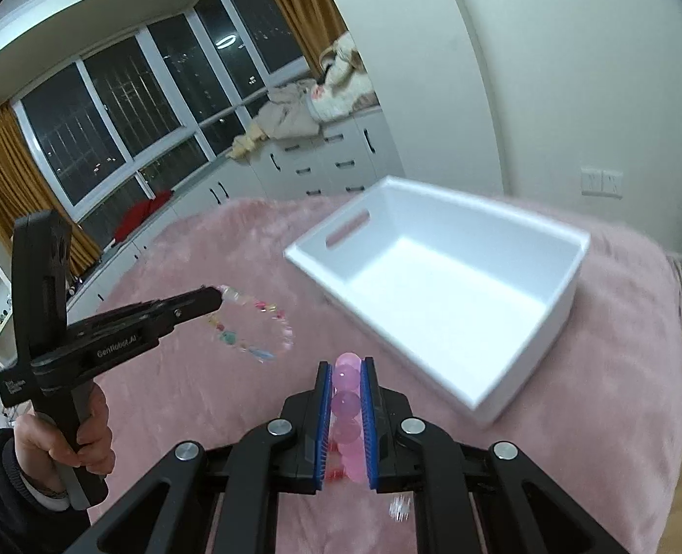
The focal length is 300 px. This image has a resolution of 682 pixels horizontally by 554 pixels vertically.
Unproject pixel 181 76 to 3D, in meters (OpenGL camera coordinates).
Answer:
(-1.500, 1.902, -2.065)

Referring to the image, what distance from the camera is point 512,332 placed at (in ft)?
0.89

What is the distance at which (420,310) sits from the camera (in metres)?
0.34

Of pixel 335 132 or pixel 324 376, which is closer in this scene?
pixel 324 376

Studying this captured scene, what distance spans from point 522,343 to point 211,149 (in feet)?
9.57

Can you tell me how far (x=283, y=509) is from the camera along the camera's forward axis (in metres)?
0.23

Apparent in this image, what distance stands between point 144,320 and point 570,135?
115.3 centimetres

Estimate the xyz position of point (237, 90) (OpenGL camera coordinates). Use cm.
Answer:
(-101.2, 182.9, -239.1)

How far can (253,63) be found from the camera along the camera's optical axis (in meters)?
2.04

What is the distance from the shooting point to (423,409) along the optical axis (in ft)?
0.84

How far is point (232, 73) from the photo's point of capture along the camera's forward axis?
2248mm

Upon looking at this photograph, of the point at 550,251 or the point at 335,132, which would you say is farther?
the point at 335,132

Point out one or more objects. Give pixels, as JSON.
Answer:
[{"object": "charm bracelet", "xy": [254, 328]}, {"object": "pink bead bracelet", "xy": [345, 406]}]

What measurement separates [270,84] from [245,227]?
81.12 inches

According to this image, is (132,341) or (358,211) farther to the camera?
(358,211)

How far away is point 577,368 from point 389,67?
97.9 cm

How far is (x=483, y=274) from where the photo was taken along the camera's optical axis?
0.34m

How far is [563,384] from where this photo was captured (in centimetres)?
19.9
